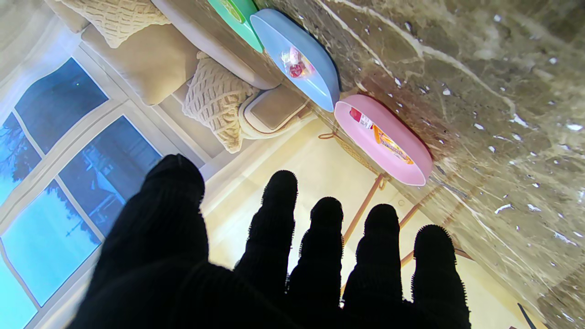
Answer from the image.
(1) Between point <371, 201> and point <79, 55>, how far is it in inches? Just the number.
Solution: 33.0
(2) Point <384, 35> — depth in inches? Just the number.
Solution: 6.4
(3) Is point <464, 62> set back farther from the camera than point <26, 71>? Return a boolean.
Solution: false
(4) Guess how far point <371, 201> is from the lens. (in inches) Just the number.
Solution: 23.4
